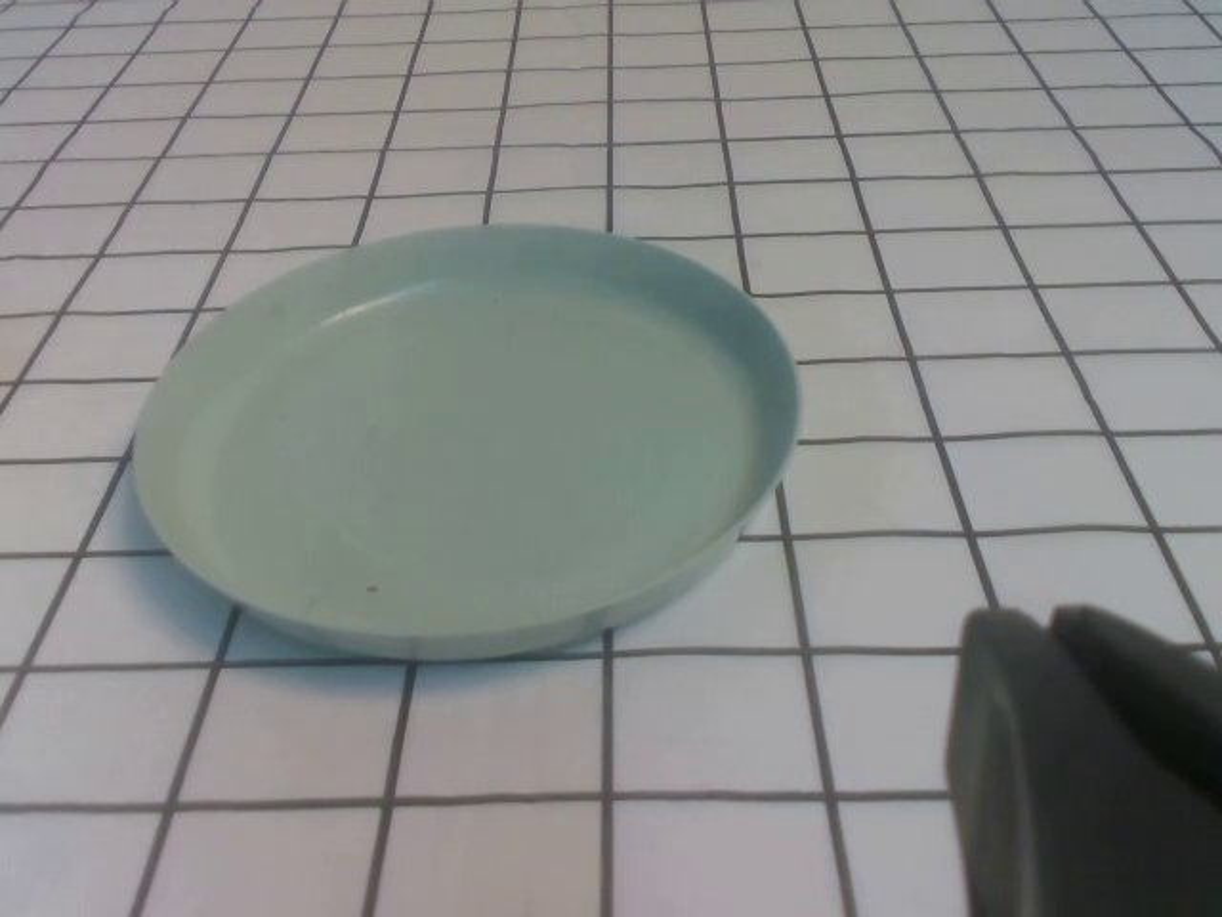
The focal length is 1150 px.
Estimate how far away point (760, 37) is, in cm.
61.3
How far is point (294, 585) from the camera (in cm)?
30.7
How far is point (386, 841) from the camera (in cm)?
25.3
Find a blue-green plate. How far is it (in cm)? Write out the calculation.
Pixel: (459, 440)
Opposite edges: (137, 481), (799, 403)
Size in the image = sqrt((799 - 137)^2 + (481 - 403)^2) = 667 px
Real size ≈ 18.7 cm
Distance = focal length * real size / size in the image = 1150 * 18.7 / 667 = 32.2 cm
